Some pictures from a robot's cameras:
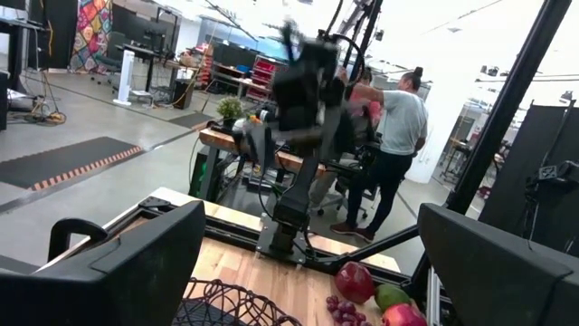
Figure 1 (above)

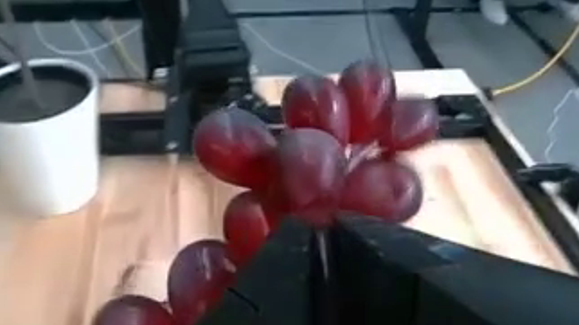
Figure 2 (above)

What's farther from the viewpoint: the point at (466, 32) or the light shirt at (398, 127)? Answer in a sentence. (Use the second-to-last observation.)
The point at (466, 32) is further away.
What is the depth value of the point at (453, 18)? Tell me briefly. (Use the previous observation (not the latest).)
Looks like 4.53m.
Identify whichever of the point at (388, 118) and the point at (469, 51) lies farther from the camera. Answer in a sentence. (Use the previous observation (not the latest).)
The point at (469, 51) is further.
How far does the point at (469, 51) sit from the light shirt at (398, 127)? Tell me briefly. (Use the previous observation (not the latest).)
3.24m or so.
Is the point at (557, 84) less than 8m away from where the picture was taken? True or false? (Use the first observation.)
true
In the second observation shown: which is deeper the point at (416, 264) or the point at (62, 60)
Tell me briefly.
Probably the point at (62, 60).
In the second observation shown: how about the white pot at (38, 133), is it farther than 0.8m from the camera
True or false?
false
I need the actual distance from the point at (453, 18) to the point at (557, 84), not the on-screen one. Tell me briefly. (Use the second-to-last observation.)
Looks like 1.77m.
